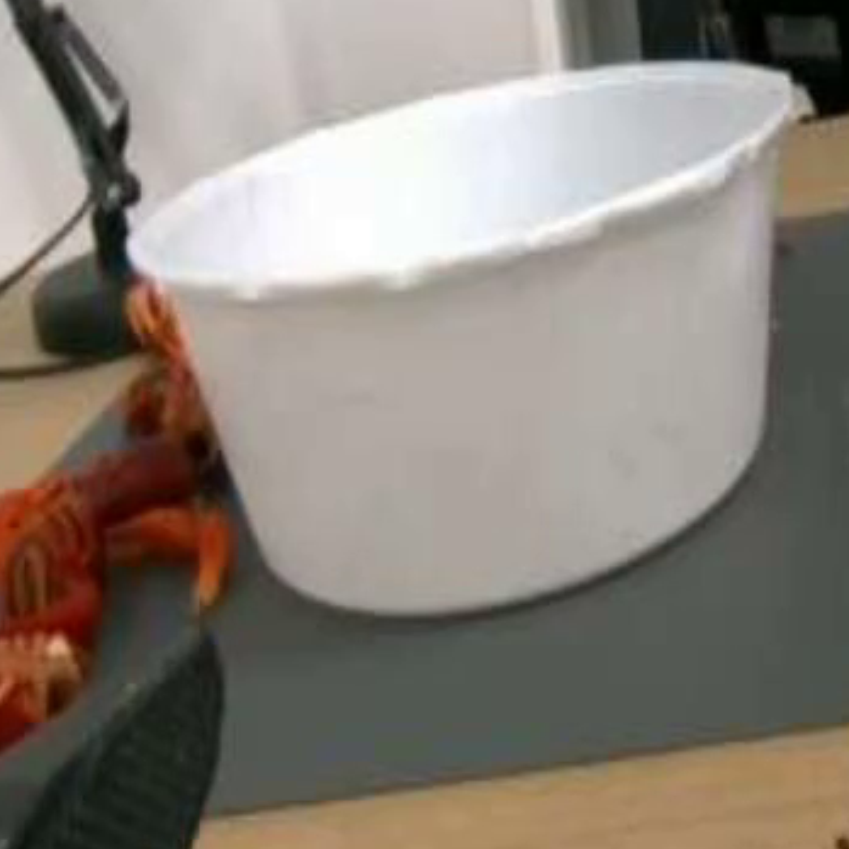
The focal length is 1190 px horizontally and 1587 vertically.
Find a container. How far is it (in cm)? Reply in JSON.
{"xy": [475, 317], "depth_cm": 31.4}
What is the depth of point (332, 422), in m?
0.335
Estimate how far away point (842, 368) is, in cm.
46.7
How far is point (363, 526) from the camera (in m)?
0.351
